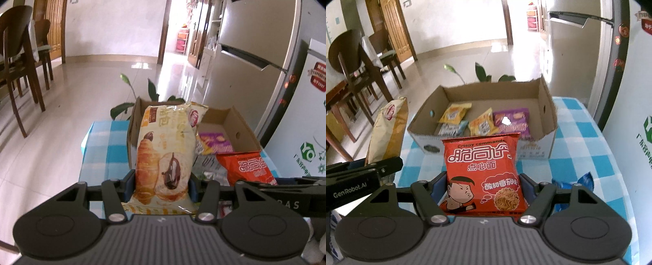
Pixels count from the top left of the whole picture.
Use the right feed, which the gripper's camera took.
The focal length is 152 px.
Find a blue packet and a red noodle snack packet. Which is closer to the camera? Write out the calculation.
Blue packet: at (582, 179), depth ≈ 20.0 cm
Red noodle snack packet: at (483, 173), depth ≈ 12.8 cm
Comparison: 12.8 < 20.0
Closer to the camera: red noodle snack packet
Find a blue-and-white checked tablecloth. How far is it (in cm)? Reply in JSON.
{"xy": [580, 147], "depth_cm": 29.5}
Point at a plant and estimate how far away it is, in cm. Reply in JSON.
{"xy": [483, 73], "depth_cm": 69.9}
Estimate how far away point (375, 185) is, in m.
0.098
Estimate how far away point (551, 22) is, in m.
0.554
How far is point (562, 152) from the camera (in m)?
0.291
